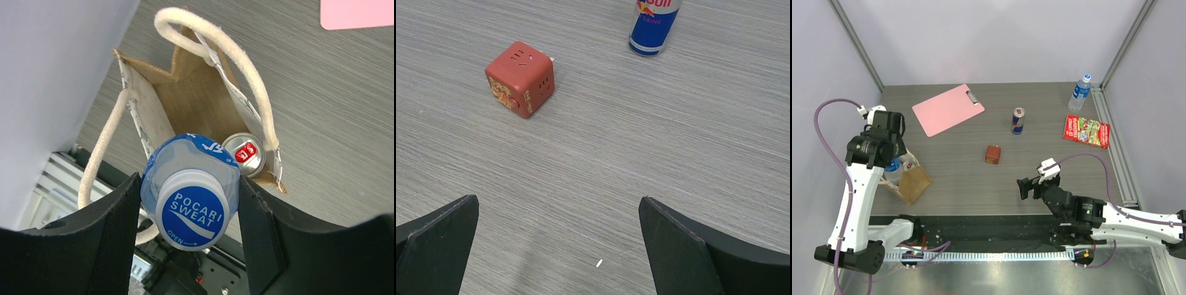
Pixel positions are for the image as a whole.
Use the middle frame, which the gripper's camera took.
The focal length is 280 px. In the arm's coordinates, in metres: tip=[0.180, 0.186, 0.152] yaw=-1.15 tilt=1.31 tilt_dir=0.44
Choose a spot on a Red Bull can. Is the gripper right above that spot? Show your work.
Red Bull can: pixel (653, 25)
Going straight down, the gripper lands at: (568, 250)
Offset right in the image ≈ 0.104 m
Offset up in the image ≈ 0.250 m
Image right, in the arm's axes = (cos(yaw), sin(yaw)) = (cos(-1.15), sin(-1.15)) = (0.408, -0.913)
Image up, in the arm's axes = (-sin(yaw), cos(yaw)) = (0.913, 0.408)
Move = offset right × image right + offset up × image up = 0.104 × (0.408, -0.913) + 0.250 × (0.913, 0.408) = (0.271, 0.007) m
Target = tip + move = (0.180, 0.186) + (0.271, 0.007) = (0.451, 0.193) m
Length of the move = √(0.271² + 0.007²) = 0.271 m
Lined up (within 0.02 m)? 0.271 ≥ 0.02, so no
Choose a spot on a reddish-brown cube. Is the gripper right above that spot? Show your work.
Reddish-brown cube: pixel (520, 79)
Going straight down, the gripper lands at: (568, 250)
Offset right in the image ≈ -0.048 m
Offset up in the image ≈ 0.166 m
Image right, in the arm's axes = (cos(yaw), sin(yaw)) = (cos(-1.15), sin(-1.15)) = (0.408, -0.913)
Image up, in the arm's axes = (-sin(yaw), cos(yaw)) = (0.913, 0.408)
Move = offset right × image right + offset up × image up = -0.048 × (0.408, -0.913) + 0.166 × (0.913, 0.408) = (0.132, 0.112) m
Target = tip + move = (0.180, 0.186) + (0.132, 0.112) = (0.312, 0.298) m
Length of the move = √(0.132² + 0.112²) = 0.173 m
Lined up (within 0.02 m)? 0.173 ≥ 0.02, so no
